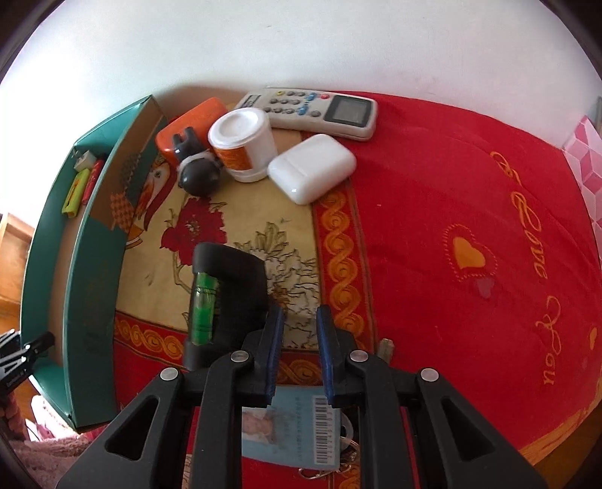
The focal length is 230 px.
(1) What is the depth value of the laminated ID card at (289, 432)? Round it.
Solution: about 10 cm
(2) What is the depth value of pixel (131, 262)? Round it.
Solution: about 16 cm
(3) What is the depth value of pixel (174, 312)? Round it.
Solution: about 15 cm
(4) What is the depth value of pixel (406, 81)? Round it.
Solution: about 17 cm
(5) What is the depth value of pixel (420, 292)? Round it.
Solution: about 13 cm
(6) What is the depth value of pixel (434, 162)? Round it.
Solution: about 16 cm
